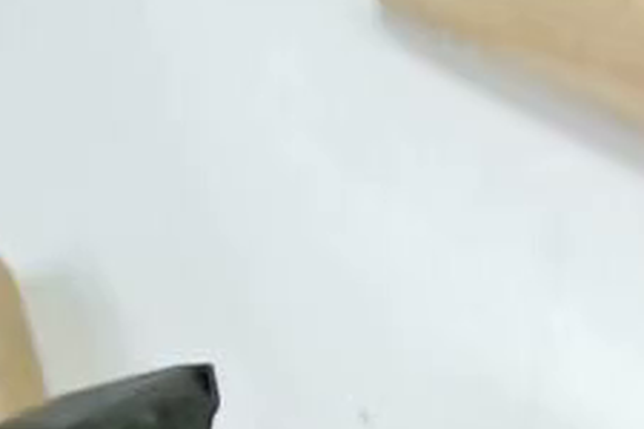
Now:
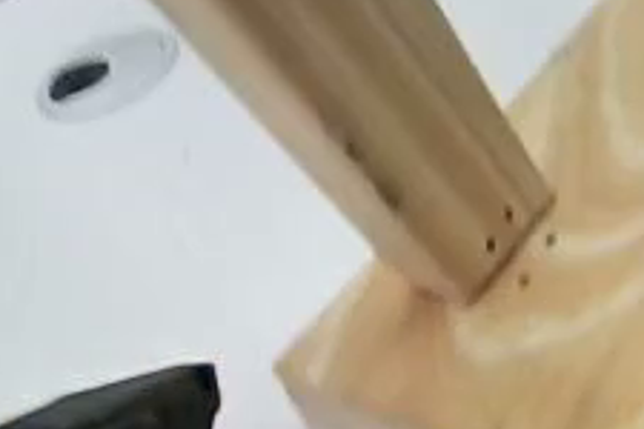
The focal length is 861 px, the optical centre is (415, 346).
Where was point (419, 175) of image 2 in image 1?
moved
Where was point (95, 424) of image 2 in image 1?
on the gripper
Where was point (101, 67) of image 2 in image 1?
out of view
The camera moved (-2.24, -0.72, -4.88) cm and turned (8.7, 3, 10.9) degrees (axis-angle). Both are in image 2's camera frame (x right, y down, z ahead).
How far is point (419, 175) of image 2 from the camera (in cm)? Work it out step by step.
Same point in image 1: it moved, so can't triangulate
Depth by eye ≈ 18.5 cm
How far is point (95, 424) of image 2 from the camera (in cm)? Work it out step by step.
Same point in image 1: it moves with the camera, so can't triangulate
Depth by eye ≈ 7.7 cm
